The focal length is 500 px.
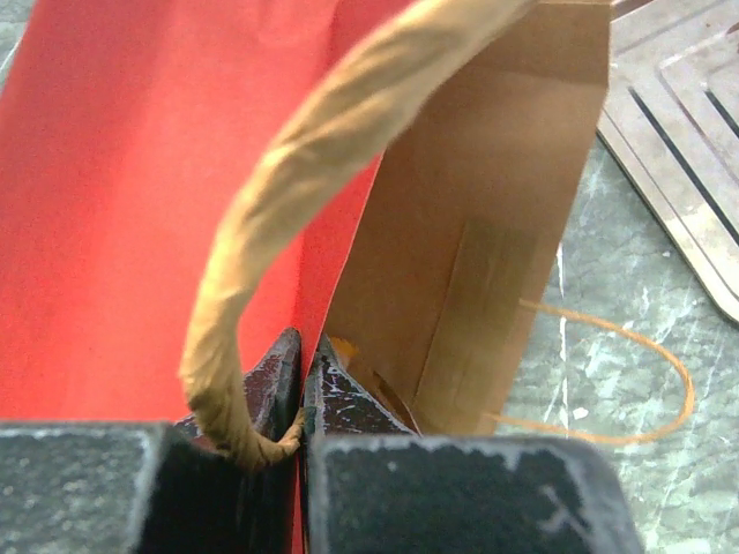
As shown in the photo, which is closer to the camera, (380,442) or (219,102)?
(380,442)

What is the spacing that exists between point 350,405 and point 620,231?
1.043ft

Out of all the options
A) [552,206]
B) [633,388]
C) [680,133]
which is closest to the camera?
[552,206]

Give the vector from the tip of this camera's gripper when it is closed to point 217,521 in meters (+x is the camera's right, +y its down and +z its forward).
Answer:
(0.003, 0.007, -0.098)

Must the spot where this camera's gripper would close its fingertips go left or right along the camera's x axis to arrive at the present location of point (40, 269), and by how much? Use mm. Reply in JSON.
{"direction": "left", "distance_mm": 158}

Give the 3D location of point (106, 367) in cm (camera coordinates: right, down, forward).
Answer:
(-13.8, 4.8, 25.0)

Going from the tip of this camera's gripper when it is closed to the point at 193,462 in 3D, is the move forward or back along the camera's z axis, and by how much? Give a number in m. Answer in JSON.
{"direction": "back", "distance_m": 0.108}

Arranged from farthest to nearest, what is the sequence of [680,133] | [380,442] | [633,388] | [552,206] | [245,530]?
[680,133], [633,388], [552,206], [245,530], [380,442]

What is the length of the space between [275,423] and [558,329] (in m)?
0.29

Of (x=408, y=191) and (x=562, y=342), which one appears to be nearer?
(x=408, y=191)

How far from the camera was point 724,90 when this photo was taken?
36.9 centimetres

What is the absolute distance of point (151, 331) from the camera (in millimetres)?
256

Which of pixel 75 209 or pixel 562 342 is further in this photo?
pixel 562 342

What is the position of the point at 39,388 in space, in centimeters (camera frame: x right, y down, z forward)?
(-17.3, 5.9, 24.6)

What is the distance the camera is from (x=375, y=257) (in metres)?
0.27

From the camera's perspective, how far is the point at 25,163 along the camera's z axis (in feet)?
0.85

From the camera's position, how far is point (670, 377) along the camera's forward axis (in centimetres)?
33.1

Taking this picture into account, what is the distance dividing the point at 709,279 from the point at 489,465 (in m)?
0.37

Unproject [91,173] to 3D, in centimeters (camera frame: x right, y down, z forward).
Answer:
(-15.6, -5.8, 26.6)

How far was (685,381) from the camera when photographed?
33.1 cm

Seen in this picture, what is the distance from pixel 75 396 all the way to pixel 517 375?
0.26m

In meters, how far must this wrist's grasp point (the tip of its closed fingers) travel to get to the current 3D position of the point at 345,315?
0.13

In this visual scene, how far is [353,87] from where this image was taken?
2.37 inches

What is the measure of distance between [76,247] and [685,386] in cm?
37.6

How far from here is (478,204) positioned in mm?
258

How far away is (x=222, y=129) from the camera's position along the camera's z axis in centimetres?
27.5

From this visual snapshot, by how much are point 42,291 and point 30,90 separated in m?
0.12
